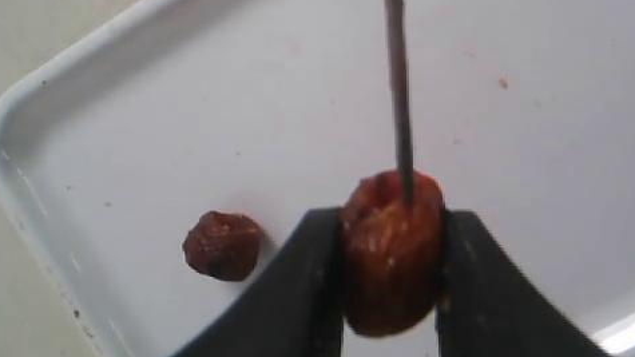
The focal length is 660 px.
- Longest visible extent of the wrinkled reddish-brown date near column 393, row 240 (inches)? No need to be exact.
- It's 1 inch long.
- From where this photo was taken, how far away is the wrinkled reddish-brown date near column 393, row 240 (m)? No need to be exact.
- 0.11 metres, roughly.
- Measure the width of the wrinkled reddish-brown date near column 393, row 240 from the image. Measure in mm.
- Looks like 16 millimetres.
